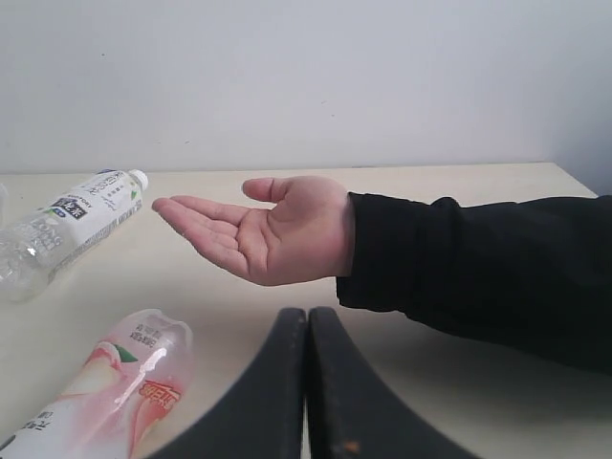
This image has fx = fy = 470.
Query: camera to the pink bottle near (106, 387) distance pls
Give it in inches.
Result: 10.4in, roughly.
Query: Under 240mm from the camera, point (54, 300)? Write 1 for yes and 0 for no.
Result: 0
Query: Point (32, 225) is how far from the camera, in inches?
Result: Close to 17.0in.
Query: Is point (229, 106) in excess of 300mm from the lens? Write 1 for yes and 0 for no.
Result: 1
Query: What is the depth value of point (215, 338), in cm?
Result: Depth: 39.1cm.
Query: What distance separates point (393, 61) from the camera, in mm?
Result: 604mm or so.
